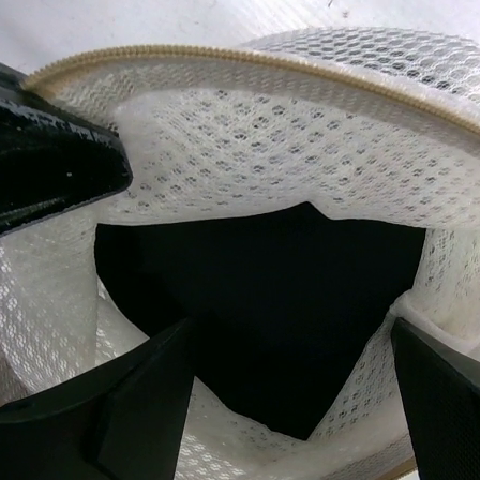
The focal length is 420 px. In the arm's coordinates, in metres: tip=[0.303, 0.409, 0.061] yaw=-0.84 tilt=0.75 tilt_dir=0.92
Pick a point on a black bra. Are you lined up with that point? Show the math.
Black bra: at (266, 289)
Spot straight below the gripper: (296, 308)
Gap right in the picture ≈ -0.011 m
Gap up in the picture ≈ 0.007 m
Picture right, in the arm's axes = (cos(yaw), sin(yaw)) = (cos(-0.84), sin(-0.84)) = (0.667, -0.745)
Picture up, in the arm's axes = (-sin(yaw), cos(yaw)) = (0.745, 0.667)
Move = gap right × picture right + gap up × picture up = -0.011 × (0.667, -0.745) + 0.007 × (0.745, 0.667) = (-0.002, 0.013) m
Target = tip + move = (0.303, 0.409) + (-0.002, 0.013) = (0.301, 0.422) m
Length of the move = √((-0.002)² + 0.013²) = 0.013 m
Lined up (within 0.02 m)? 0.013 < 0.02, so yes
